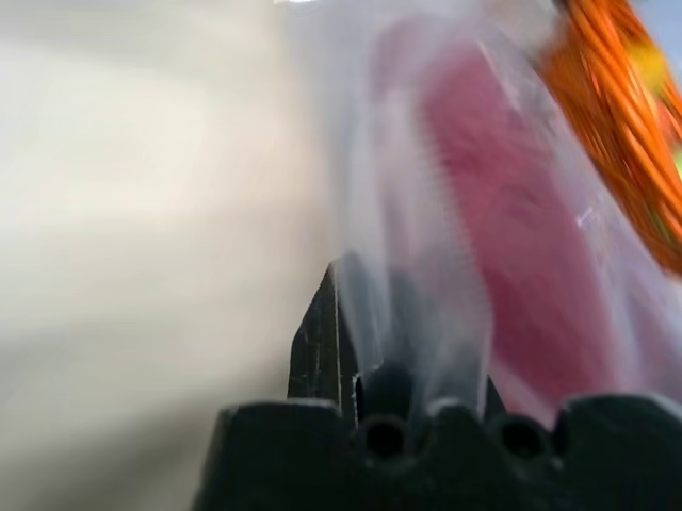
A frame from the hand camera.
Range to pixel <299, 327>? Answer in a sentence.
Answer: The distance from the camera to pixel <299, 327> is 3 inches.
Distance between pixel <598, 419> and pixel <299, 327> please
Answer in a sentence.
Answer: The segment joining pixel <598, 419> and pixel <299, 327> has a length of 2 inches.
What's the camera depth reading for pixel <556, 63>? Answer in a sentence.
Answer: From where the picture was taken, pixel <556, 63> is about 11 inches away.
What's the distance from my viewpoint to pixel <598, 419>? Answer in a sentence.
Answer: From where the picture was taken, pixel <598, 419> is about 2 inches away.
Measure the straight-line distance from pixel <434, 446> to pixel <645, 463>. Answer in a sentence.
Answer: Between pixel <434, 446> and pixel <645, 463>, the distance is 1 inch.
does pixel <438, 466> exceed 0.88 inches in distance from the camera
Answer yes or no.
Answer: yes
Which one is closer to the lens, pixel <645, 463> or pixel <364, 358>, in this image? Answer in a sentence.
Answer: Weighing pixel <645, 463> against pixel <364, 358> for camera distance, the nearer is pixel <645, 463>.
